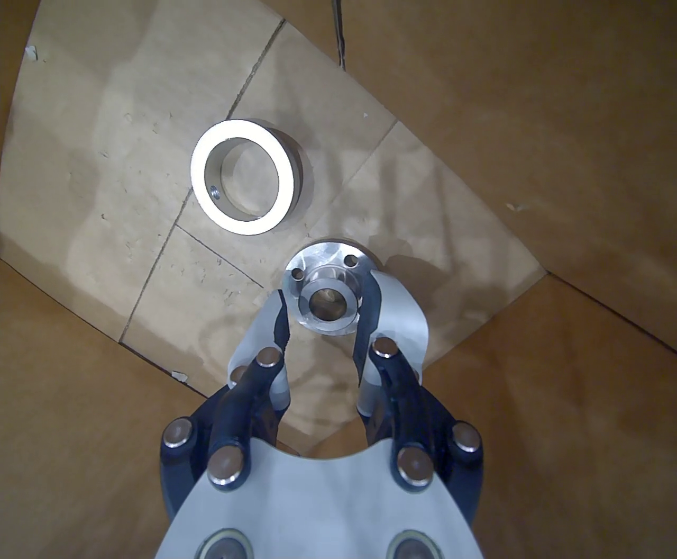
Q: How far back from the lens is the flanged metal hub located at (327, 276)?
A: about 5.2 inches
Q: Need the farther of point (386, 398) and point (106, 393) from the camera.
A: point (106, 393)
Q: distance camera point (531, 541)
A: about 2.8 inches
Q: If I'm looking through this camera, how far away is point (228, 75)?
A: about 4.5 inches
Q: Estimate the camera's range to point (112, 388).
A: about 6.4 inches
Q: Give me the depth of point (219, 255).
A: about 6.0 inches
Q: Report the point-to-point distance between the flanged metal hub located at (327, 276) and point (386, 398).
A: about 2.8 inches
